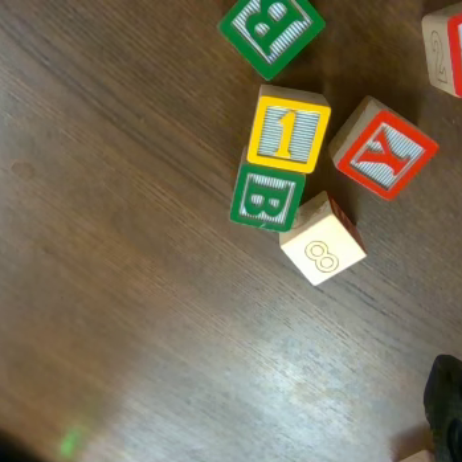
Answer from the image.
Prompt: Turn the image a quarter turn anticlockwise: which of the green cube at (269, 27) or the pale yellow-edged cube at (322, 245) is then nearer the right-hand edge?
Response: the pale yellow-edged cube

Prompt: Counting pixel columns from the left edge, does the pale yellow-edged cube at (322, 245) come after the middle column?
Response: yes

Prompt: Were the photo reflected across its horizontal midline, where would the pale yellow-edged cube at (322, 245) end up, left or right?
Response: right

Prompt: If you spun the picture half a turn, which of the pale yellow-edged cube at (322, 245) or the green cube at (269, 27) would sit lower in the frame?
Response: the green cube

